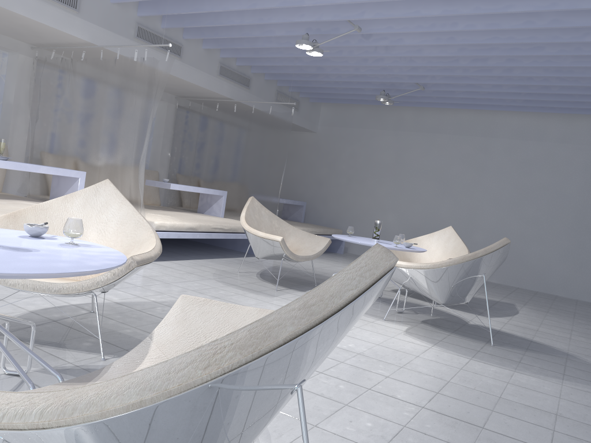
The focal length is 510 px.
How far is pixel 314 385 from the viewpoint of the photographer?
7.50 ft

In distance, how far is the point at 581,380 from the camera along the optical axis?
3007 mm

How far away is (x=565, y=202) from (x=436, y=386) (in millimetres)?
5684

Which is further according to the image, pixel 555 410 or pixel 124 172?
pixel 124 172

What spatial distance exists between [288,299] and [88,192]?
1855mm

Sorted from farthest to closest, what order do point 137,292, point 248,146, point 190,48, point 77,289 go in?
point 248,146, point 190,48, point 137,292, point 77,289

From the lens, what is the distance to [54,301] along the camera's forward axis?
3.00 m

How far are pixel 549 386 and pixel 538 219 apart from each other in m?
5.07

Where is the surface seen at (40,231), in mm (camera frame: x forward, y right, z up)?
(1821, -907, -34)

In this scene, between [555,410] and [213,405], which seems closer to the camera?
[213,405]

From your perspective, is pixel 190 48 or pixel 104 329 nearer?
pixel 104 329

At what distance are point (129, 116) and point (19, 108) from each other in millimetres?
1620

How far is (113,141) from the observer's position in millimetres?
4820

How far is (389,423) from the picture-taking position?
6.54 ft

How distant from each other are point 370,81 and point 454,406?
516cm

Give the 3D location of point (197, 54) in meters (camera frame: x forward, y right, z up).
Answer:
(6.25, -1.20, 2.04)

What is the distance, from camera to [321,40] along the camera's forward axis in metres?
5.48

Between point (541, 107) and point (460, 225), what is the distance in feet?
6.63

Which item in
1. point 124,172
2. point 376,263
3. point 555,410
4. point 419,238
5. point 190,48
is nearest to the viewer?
point 376,263

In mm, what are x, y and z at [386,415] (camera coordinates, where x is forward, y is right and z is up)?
(2067, 370, -785)

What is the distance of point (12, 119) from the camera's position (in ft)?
17.9

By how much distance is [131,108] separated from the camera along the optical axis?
4771 millimetres

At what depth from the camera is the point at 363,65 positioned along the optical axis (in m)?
5.99
